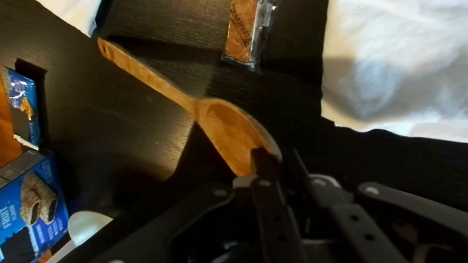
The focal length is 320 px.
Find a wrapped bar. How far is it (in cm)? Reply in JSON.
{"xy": [244, 19], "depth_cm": 28.6}
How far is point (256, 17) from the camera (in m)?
0.283
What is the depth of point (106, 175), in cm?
51.5
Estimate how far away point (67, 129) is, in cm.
49.7
